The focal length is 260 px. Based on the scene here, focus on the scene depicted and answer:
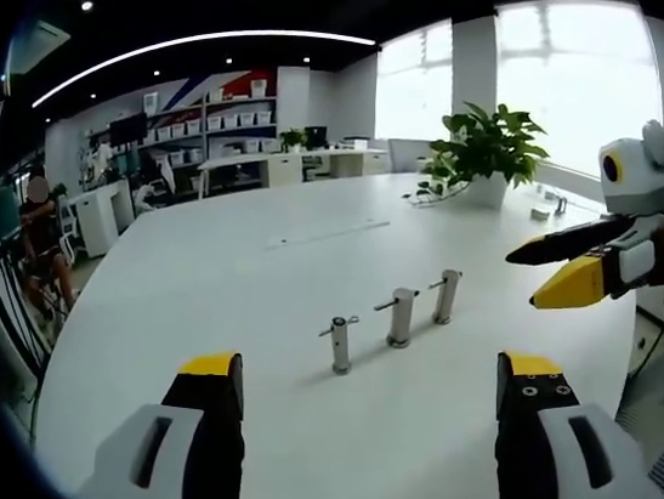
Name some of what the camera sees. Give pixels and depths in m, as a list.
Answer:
- pins [403,318]: 0.241 m

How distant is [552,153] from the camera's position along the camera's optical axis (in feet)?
5.245

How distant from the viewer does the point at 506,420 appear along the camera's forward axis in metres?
0.056

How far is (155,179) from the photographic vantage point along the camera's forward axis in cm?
364.7

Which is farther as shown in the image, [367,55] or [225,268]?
[367,55]

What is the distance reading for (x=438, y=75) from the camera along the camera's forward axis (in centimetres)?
267.8

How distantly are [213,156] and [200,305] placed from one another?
16.703 ft

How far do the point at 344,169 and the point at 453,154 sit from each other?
3.126m

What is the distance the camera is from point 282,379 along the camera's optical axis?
0.226 m

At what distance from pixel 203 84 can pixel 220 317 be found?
228.29 inches

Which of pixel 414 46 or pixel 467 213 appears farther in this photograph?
pixel 414 46

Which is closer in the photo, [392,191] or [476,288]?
[476,288]

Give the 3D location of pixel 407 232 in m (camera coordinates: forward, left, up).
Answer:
(0.553, -0.166, 0.038)

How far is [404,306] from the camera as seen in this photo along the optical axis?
0.234 m

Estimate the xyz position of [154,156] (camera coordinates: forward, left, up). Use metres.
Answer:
(4.053, 3.653, 1.818)

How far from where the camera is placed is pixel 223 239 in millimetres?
553

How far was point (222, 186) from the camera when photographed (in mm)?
3677

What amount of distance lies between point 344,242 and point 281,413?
0.368 meters
